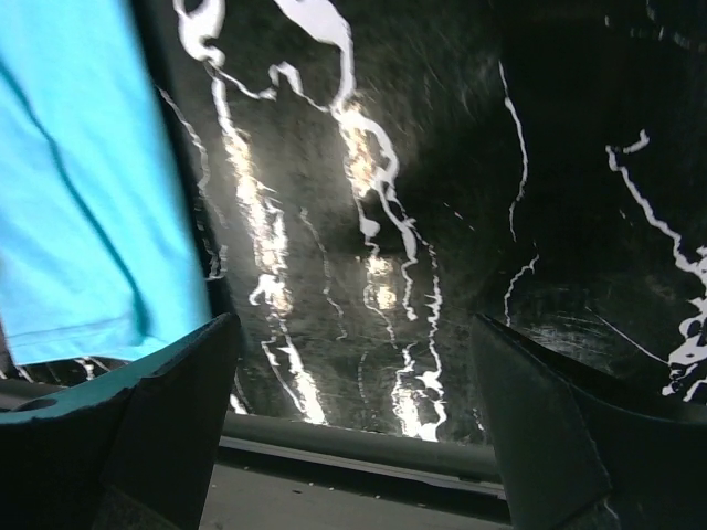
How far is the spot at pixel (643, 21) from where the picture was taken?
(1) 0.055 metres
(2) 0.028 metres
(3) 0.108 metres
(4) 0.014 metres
3
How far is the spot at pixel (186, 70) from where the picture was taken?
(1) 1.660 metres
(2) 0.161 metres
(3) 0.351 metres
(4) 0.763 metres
2
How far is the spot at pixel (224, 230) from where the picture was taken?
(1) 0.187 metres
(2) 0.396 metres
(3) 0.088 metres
1
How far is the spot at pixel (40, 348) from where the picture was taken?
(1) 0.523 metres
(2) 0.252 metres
2
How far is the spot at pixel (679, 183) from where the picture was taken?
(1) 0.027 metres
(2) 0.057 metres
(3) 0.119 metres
3
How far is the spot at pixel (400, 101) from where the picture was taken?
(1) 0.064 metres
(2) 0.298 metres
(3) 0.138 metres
3
